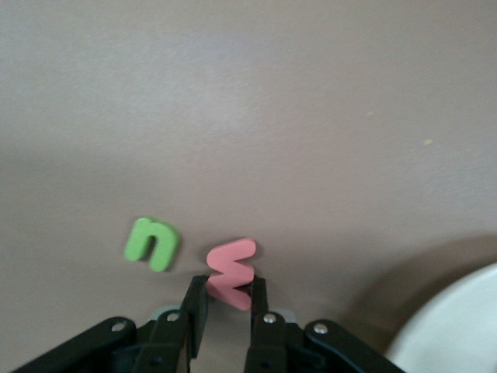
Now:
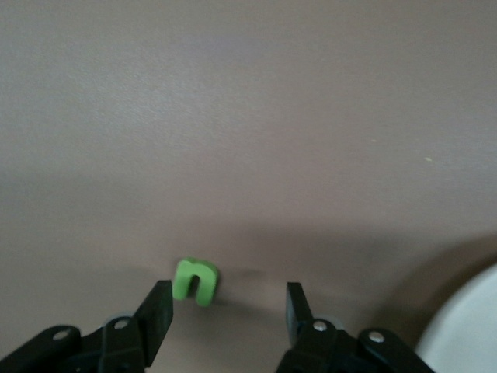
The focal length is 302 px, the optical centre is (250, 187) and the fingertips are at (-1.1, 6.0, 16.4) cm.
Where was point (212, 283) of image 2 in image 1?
[170, 247]
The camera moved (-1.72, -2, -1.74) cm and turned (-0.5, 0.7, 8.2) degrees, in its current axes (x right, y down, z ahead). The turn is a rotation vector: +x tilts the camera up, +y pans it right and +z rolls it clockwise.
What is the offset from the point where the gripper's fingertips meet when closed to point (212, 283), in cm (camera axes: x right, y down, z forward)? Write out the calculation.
Same point in image 1: (170, 247)
Lens distortion: small
With the camera's turn undone = (170, 247) rotated by (0.5, -0.7, -8.2) degrees = (175, 256)
Disparity in x = 175 - 212 = -37 px
Pixels from centre = 175 - 250 = -75 px
Depth = (focal length * move right - pixels from centre * move ahead) / disparity = (302 * (-1.72) - (-75) * (-1.74)) / (-37) = (-519.44 - 130.5) / (-37) = -649.94 / (-37) = 17.6 cm
Right of the camera = (x - centre x) * depth / focal length = (212 - 250) * 17.6 / 302 = -2.2 cm
Down from the camera = (y - centre y) * depth / focal length = (283 - 187) * 17.6 / 302 = 5.6 cm
Offset = (right, down, depth) - fingertips = (-2.2, 5.6, 17.6) - (-1.1, 6.0, 16.4) = (-1.1, -0.4, 1.2) cm
Between the fingers? maybe
